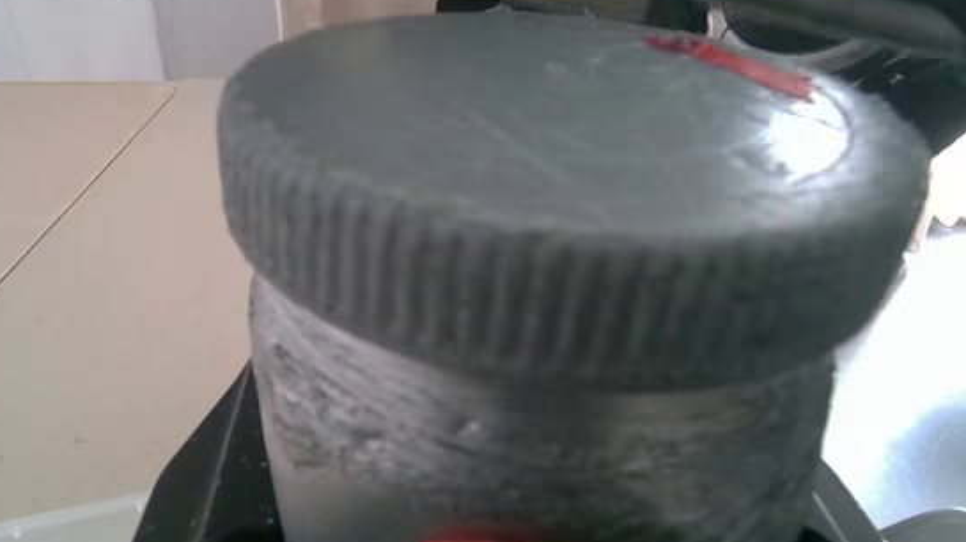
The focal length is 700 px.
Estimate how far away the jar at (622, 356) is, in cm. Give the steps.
Physical size ~ 5.1 cm
Opposite edges: (253, 348), (833, 362)
Apparent size = sqrt((833 - 253)**2 + (362 - 348)**2) = 580 px
Distance from the camera = focal length * physical size / apparent size = 700 * 5.1 / 580 = 6.2 cm
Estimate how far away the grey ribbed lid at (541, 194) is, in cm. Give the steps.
Physical size ~ 5.5 cm
Opposite edges: (221, 152), (905, 243)
Apparent size = sqrt((905 - 221)**2 + (243 - 152)**2) = 690 px
Distance from the camera = focal length * physical size / apparent size = 700 * 5.5 / 690 = 5.6 cm
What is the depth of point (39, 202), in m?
0.471
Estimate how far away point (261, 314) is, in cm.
6.4
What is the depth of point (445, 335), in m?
0.052
